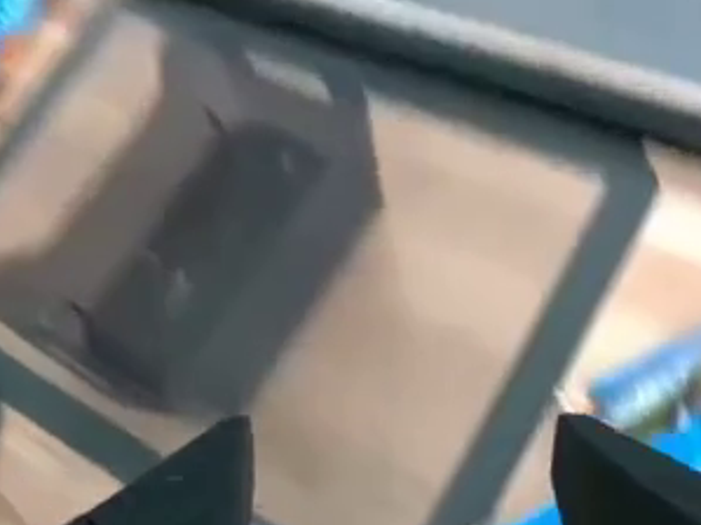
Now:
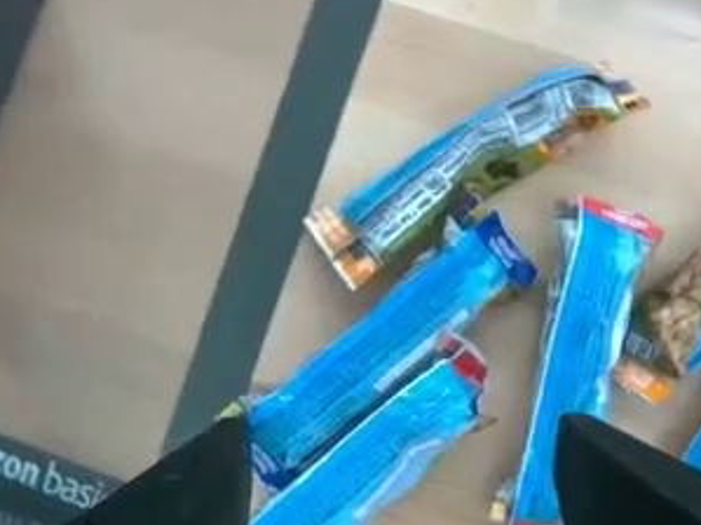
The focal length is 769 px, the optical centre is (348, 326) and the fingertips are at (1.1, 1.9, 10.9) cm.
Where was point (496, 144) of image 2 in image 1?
out of view
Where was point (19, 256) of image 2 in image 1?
[329, 394]
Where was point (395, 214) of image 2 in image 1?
[636, 396]
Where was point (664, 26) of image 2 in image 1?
out of view
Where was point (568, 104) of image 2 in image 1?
out of view
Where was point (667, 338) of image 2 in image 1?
out of view
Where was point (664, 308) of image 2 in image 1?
out of view
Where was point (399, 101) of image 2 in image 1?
[644, 315]
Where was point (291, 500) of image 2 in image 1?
out of view
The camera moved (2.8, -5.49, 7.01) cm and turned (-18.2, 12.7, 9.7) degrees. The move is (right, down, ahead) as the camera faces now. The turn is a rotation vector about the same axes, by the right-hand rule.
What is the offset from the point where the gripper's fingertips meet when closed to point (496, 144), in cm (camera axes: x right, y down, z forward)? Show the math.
Same point in image 1: out of view, so can't triangulate
Depth by eye ~ 28.4 cm
Right of the camera = (x - centre x) * depth / focal length = (496 - 348) * 28.4 / 769 = 5.5 cm
Down from the camera = (y - centre y) * depth / focal length = (144 - 326) * 28.4 / 769 = -6.7 cm
From the fingertips = (right, down, depth) - fingertips = (5.5, -6.7, 28.4) - (1.1, 1.9, 10.9) = (4.4, -8.6, 17.5) cm
If I closed now, would that point be between the fingertips? no
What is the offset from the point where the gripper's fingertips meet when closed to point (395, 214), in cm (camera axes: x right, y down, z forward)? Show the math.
Same point in image 1: (636, 396)
Lens distortion: small
Without the rotation = (636, 396) rotated by (18.2, -12.7, -9.7) degrees = (446, 117)
Shift in y = 117 - 214 = -97 px
Pixels from centre = 117 - 326 = -209 px
Depth = (focal length * move down - pixels from centre * move ahead) / shift = (769 * (-5.49) - (-209) * 7.01) / (-97) = (-4221.81 - (-1465.09)) / (-97) = -2756.72 / (-97) = 28.4 cm
Right of the camera = (x - centre x) * depth / focal length = (395 - 348) * 28.4 / 769 = 1.7 cm
Down from the camera = (y - centre y) * depth / focal length = (214 - 326) * 28.4 / 769 = -4.1 cm
From the fingertips = (right, down, depth) - fingertips = (1.7, -4.1, 28.4) - (1.1, 1.9, 10.9) = (0.6, -6.0, 17.5) cm
If I closed now, would that point be between the fingertips? no
